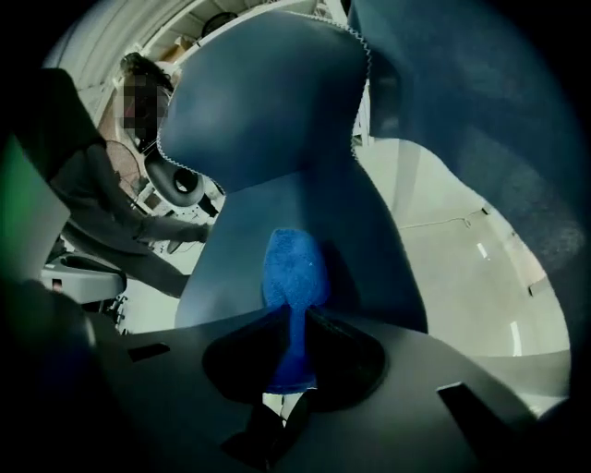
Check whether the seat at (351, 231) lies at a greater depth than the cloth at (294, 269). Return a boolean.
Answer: True
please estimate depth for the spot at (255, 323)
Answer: Looks like 7.1 cm.
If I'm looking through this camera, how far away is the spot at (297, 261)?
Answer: About 12.3 cm from the camera.
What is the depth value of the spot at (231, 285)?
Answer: Roughly 19.4 cm from the viewpoint.
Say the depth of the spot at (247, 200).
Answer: The spot at (247, 200) sits about 31.6 cm away.
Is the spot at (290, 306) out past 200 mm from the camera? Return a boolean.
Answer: False
